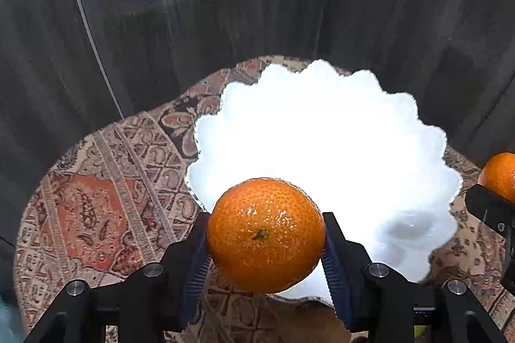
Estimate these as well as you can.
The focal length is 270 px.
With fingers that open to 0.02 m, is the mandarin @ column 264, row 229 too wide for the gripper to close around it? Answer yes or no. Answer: yes
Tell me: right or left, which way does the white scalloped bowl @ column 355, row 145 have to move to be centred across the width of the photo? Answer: left
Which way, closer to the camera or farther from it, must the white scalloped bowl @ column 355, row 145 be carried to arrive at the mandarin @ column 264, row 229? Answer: closer
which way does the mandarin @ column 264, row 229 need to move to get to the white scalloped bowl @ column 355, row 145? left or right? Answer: right
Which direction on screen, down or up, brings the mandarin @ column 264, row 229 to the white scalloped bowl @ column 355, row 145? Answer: up
